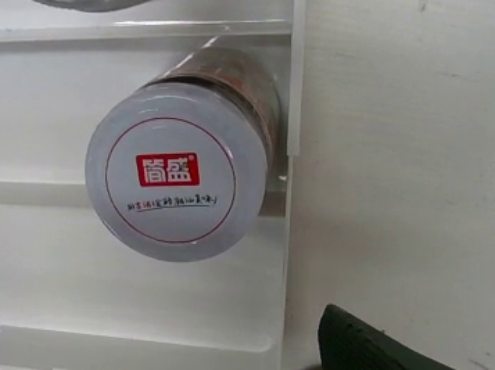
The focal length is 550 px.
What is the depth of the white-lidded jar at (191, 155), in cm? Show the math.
Physical size ≈ 5.9 cm
Edges: (145, 86), (244, 235)
Apparent size = √((244 - 145)² + (235 - 86)²) = 179 px
Depth = focal length × physical size / apparent size = 550 × 5.9 / 179 = 18.1 cm
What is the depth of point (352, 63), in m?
0.24
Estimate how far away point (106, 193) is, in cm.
18.8
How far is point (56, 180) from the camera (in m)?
0.30
